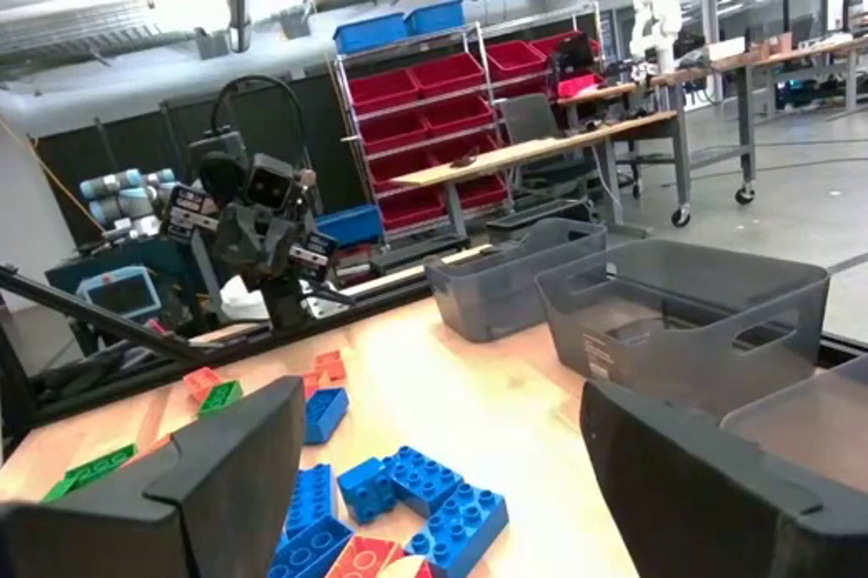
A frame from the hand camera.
Q1. Judging by the image, how wide do you think the square blue plastic brick seen at (365, 483) is? Tell me briefly.
A1. 3.3 cm

Q2. Looking at the blue block seen at (453, 540), how wide is it? Tell me briefly.
A2. 3.4 cm wide.

Q3. Estimate depth: the blue block seen at (453, 540). Answer in a sentence.
A3. I'd say 30.7 cm.

Q4. Identify the one closer to the camera: the square blue plastic brick seen at (365, 483) or the orange block seen at (369, 552). Tell me briefly.
A4. The orange block, it seems.

